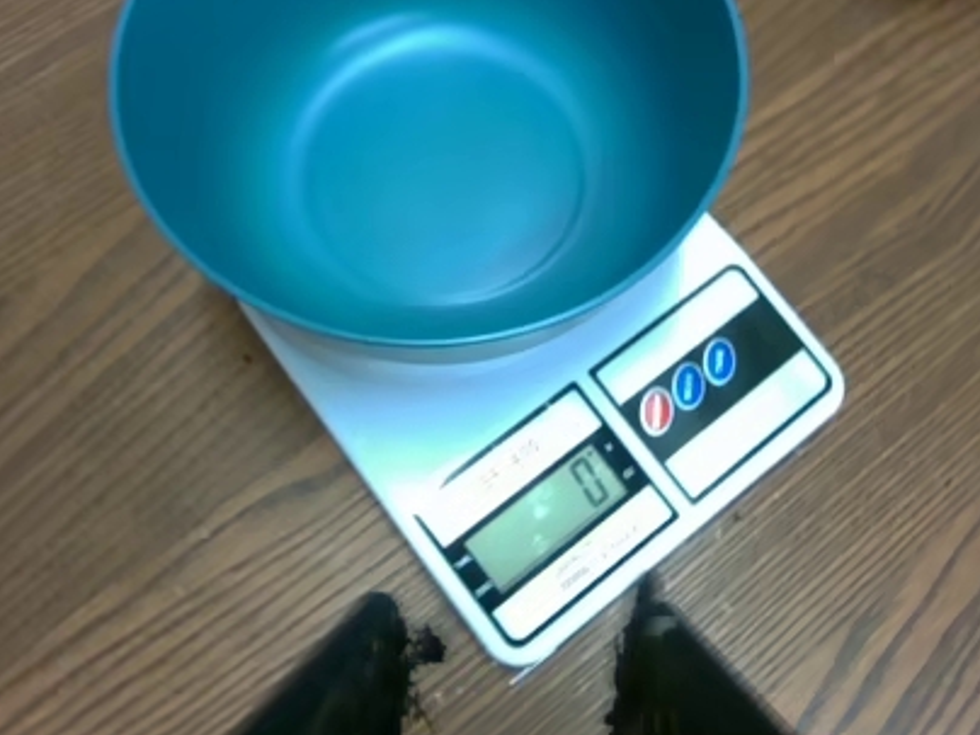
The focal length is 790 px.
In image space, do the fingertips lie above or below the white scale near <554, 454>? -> below
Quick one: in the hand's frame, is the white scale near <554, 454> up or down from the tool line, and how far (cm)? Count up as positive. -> -6.9
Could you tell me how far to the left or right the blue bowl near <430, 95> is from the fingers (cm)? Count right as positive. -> -3.3
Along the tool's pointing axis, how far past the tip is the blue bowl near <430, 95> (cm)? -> 21.3
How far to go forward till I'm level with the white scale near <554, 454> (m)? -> 0.145
